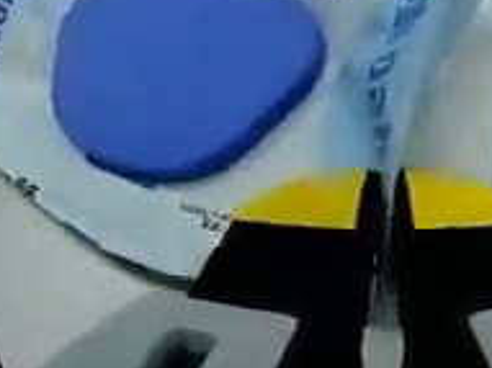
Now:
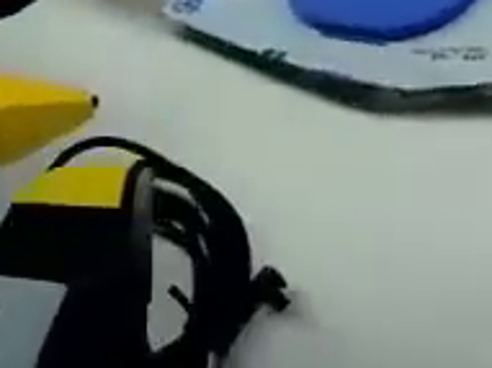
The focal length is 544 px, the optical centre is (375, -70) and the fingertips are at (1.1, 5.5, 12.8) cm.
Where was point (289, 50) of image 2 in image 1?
[42, 185]
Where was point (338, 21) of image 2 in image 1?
[101, 149]
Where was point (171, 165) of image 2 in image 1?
out of view
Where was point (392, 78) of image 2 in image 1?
[151, 253]
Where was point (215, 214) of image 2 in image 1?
out of view
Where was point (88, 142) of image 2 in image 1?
out of view
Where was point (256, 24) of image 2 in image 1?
[20, 131]
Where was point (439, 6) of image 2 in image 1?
[226, 134]
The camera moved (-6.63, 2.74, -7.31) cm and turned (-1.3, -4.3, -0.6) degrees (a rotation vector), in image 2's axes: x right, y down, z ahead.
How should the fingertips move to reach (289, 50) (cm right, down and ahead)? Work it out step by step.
Match in image 1: (42, 185)
Lens distortion: too large to triangulate
Estimated depth ≈ 22.8 cm
Right of the camera ≈ -3.7 cm
Down from the camera ≈ 5.2 cm
From the fingertips = (right, down, depth) - fingertips = (-3.7, 5.2, 22.8) - (1.1, 5.5, 12.8) = (-4.8, -0.3, 10.0) cm
Would the fingertips close on that exact spot? no
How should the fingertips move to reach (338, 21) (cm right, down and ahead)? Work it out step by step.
Match in image 1: (101, 149)
Lens distortion: too large to triangulate
Estimated depth ≈ 23.2 cm
Right of the camera = (x - centre x) * depth / focal length = (338 - 375) * 23.2 / 544 = -1.6 cm
Down from the camera = (y - centre y) * depth / focal length = (21 - (-70)) * 23.2 / 544 = 3.9 cm
From the fingertips = (right, down, depth) - fingertips = (-1.6, 3.9, 23.2) - (1.1, 5.5, 12.8) = (-2.7, -1.6, 10.4) cm
Would the fingertips close on that exact spot? no
